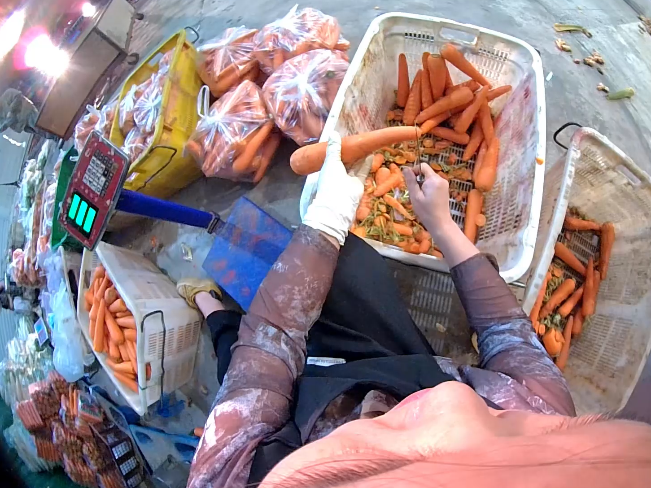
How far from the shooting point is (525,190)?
1.532 feet

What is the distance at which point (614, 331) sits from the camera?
433 mm

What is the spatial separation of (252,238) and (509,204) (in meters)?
0.762

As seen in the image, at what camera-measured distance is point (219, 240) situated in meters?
0.928

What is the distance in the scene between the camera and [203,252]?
1051 millimetres

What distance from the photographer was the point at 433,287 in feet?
2.592

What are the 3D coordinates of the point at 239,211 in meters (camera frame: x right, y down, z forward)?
(-0.296, -0.108, 0.911)

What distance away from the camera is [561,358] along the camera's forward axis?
0.589 meters

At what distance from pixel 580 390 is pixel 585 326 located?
0.749 feet

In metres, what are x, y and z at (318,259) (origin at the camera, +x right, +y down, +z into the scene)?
(-0.010, 0.021, 0.367)

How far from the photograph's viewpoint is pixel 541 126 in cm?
42.4

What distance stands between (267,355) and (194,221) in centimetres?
69.9

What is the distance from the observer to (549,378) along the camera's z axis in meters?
0.190

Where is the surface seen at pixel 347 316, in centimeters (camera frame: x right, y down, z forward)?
(3.1, 11.0, 40.8)

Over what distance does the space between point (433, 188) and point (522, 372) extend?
0.308 metres

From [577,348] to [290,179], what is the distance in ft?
3.821

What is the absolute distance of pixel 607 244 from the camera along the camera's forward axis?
1.819 feet

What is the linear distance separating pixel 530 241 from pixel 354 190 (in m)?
0.352
